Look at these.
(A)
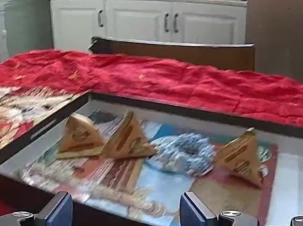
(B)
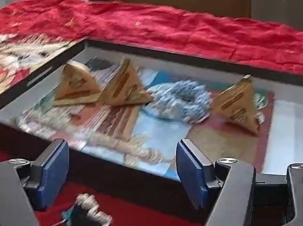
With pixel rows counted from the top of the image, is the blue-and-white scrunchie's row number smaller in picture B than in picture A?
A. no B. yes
B
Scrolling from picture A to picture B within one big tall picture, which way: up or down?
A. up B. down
B
